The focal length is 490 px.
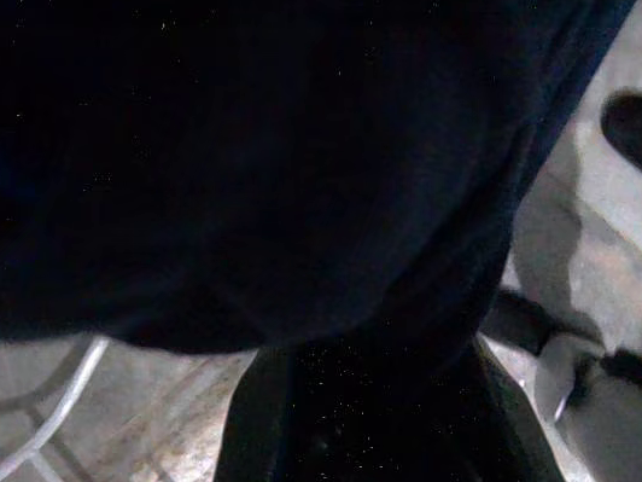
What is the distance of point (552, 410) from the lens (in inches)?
14.01

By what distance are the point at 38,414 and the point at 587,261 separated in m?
0.917

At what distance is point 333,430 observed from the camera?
67mm

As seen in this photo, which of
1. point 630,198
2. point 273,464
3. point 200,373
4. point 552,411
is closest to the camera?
point 273,464

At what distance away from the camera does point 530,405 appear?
0.068m

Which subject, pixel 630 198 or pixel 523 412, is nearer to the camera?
pixel 523 412

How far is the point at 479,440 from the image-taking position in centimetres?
6.1

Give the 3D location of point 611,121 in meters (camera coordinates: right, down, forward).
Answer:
(0.368, -0.151, 0.623)

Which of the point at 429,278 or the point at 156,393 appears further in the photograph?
the point at 156,393

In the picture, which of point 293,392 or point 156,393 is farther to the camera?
point 156,393

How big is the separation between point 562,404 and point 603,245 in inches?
15.19

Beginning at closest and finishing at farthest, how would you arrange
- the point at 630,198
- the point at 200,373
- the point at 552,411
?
the point at 552,411 < the point at 630,198 < the point at 200,373

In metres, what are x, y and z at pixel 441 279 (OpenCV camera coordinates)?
(0.015, 0.005, 0.061)

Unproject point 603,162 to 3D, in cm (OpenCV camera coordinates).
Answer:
(36.7, -10.2, 63.9)

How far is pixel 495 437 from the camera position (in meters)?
0.061

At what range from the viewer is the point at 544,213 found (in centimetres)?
65.6

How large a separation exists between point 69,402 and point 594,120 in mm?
847

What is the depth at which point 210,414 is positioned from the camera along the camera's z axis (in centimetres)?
78.0

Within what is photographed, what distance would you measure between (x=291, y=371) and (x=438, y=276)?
0.076ft

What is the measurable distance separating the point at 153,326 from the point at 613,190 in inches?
27.89

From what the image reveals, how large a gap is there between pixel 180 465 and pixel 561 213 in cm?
70.3

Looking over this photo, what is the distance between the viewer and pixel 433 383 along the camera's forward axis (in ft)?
0.217

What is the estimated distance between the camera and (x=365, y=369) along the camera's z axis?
69mm
